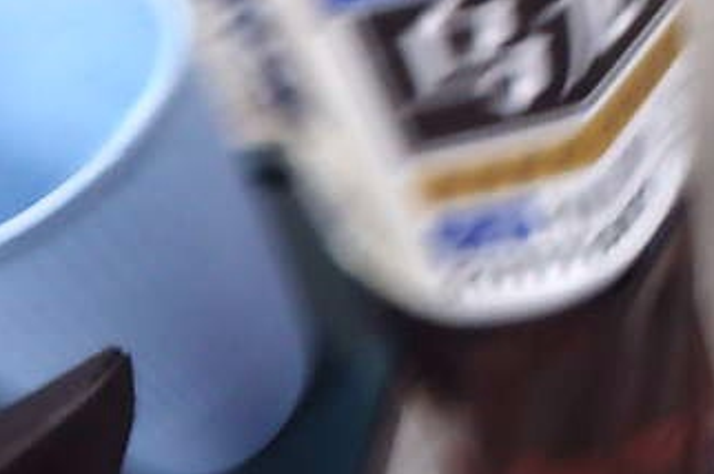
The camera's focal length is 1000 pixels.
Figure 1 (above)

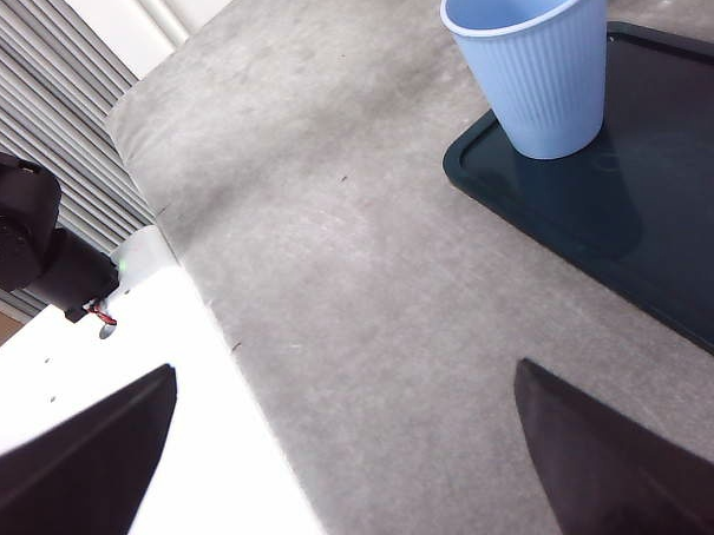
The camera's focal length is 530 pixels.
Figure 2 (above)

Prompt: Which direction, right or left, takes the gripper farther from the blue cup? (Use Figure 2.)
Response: left

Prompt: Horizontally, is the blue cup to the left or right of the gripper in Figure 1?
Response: left

